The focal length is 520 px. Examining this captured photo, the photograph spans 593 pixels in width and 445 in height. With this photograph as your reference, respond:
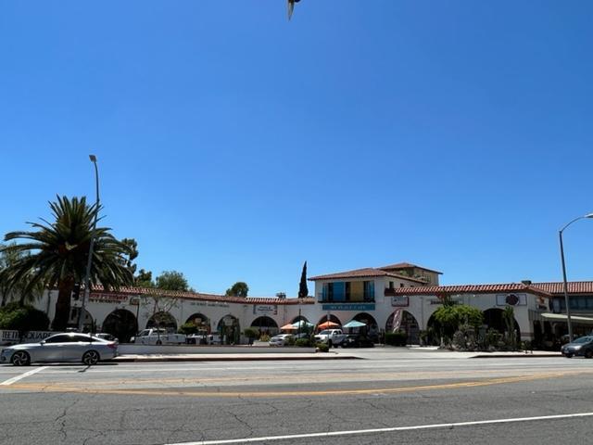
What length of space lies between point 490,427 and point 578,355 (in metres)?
29.2

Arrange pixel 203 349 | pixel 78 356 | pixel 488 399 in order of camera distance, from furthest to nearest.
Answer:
pixel 203 349
pixel 78 356
pixel 488 399

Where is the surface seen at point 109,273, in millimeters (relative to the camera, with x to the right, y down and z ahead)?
(-11882, 3273, 32875)

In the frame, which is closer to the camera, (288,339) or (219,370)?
(219,370)

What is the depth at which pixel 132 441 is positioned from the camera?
684 centimetres

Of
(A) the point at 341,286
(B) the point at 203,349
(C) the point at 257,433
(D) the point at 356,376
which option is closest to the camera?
(C) the point at 257,433

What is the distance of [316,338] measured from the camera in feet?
145

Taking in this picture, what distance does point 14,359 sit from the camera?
791 inches

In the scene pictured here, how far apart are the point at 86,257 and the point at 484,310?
33.8 metres

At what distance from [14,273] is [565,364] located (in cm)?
3128

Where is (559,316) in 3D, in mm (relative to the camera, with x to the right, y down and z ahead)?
(23279, 8335, 45781)

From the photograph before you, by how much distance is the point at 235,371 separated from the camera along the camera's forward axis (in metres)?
18.0

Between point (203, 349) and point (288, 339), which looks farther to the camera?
point (288, 339)

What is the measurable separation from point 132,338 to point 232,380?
97.6ft

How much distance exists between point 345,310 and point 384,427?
47.9 m

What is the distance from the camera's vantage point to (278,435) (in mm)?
7293

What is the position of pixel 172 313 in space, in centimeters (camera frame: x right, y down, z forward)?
(-1176, 867, 4909)

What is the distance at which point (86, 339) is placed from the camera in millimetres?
21391

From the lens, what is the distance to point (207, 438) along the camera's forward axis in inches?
276

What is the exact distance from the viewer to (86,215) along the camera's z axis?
3234 cm

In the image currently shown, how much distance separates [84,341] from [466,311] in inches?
1203

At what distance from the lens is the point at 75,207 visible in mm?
31984

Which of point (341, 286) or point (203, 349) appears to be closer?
point (203, 349)
